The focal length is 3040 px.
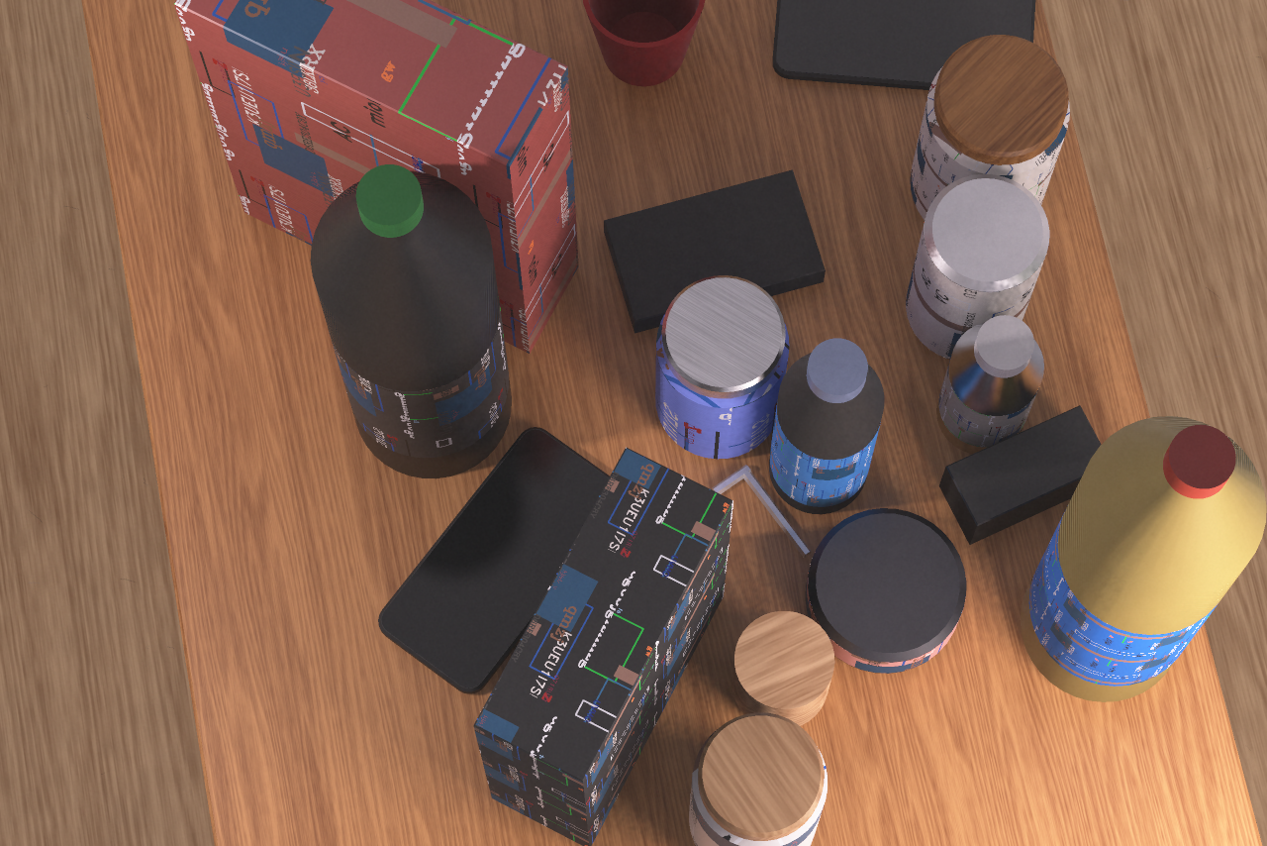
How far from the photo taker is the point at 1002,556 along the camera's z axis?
1661 millimetres

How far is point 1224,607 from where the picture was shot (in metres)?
2.623

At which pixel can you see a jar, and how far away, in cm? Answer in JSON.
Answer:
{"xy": [992, 118], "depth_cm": 159.8}

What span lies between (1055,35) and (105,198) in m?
0.879

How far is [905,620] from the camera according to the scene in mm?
1615

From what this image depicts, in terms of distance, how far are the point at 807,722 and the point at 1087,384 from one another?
0.249 metres

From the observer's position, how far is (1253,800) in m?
2.572

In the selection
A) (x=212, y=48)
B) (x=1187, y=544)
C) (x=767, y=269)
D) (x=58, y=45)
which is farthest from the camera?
(x=58, y=45)

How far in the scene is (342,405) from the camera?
1.688m

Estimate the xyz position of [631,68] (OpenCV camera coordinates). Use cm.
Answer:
(-0.1, -20.0, 171.4)

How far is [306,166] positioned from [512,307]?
0.136m

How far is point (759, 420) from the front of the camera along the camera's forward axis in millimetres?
1628

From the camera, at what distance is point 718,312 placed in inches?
62.18

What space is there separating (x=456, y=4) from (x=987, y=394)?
40.4 cm

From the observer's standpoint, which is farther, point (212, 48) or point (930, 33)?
point (930, 33)

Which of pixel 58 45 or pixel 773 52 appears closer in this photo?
pixel 773 52

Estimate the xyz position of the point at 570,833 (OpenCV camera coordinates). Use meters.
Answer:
(-0.033, 0.216, 1.595)

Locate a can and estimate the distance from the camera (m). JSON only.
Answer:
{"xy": [886, 589], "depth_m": 1.620}

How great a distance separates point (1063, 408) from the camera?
1687mm
